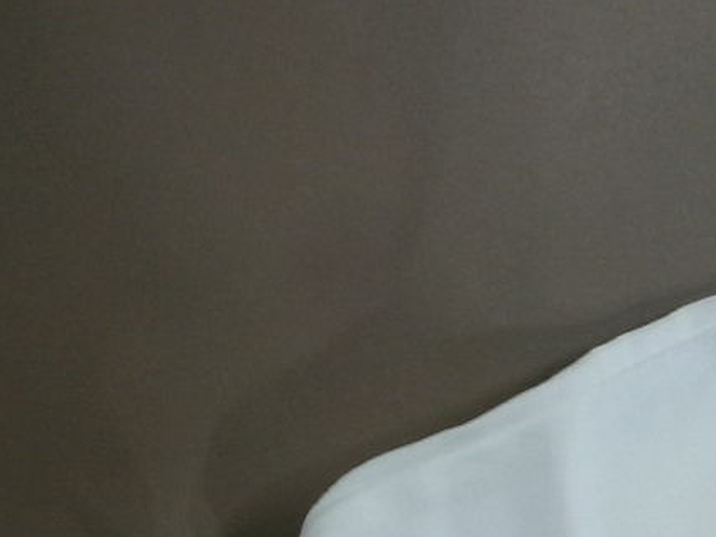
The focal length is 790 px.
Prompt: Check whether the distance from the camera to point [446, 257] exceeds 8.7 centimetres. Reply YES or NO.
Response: YES

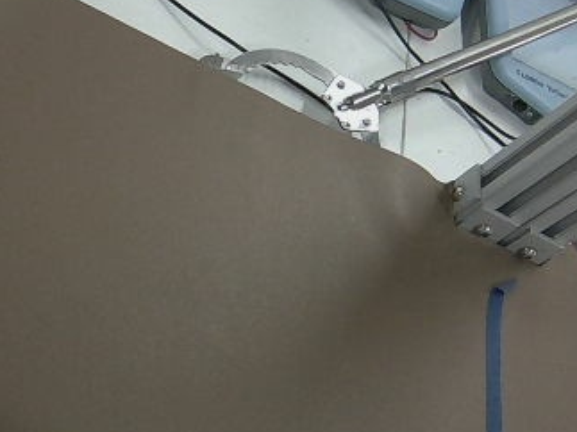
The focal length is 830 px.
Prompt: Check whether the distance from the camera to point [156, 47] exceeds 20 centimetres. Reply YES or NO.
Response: YES

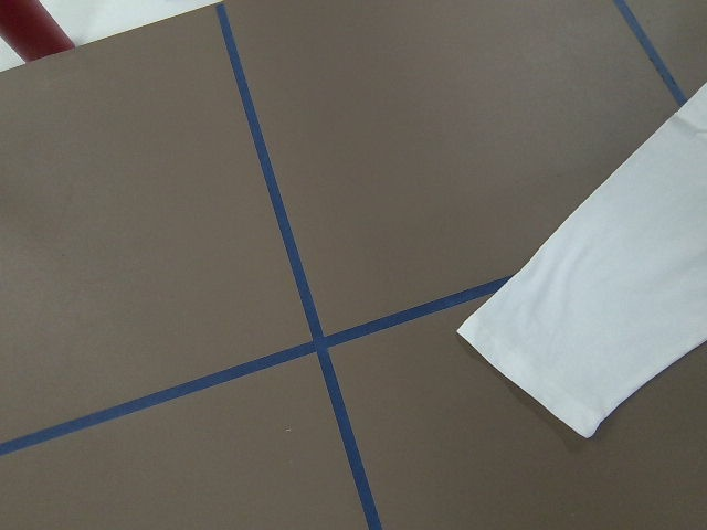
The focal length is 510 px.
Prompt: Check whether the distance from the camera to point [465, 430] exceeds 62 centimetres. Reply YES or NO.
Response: NO

